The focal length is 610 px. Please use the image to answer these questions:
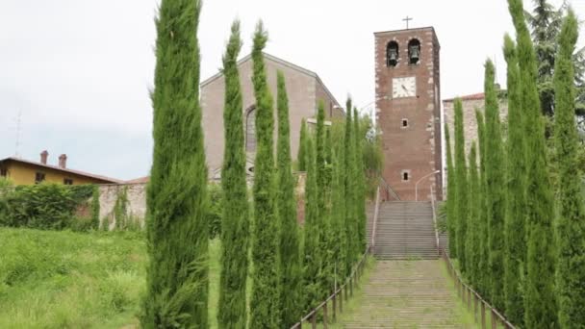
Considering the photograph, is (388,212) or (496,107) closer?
(496,107)

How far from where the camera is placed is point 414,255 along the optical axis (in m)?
24.0

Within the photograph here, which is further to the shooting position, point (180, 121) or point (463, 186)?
point (463, 186)

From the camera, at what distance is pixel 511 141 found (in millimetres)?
12250

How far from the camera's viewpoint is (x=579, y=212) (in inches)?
335

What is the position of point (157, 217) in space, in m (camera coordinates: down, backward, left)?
(0.52, -5.93, 1.32)

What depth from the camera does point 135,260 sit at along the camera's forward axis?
58.6 ft

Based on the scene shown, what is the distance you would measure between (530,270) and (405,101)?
29.7 meters

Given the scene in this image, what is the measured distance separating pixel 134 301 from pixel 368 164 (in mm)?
23904

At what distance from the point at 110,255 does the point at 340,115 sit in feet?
85.0

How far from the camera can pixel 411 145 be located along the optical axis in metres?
38.2

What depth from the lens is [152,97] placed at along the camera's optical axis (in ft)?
20.6

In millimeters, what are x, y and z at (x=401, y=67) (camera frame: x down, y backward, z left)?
(-6195, -38875, -6997)

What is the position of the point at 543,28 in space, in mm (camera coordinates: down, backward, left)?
(-5837, -26016, -10747)

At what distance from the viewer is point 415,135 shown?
38.2 metres

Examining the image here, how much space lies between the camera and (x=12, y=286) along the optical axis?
47.8 feet

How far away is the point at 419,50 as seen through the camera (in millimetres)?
38719

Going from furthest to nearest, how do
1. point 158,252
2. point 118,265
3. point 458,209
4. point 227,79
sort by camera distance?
point 458,209 > point 118,265 > point 227,79 > point 158,252

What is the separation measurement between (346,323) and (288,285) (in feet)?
9.00

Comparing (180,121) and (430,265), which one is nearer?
(180,121)

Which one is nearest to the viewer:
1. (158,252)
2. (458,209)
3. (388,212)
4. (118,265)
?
(158,252)

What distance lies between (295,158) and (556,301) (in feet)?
85.1

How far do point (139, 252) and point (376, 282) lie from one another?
7.62 meters
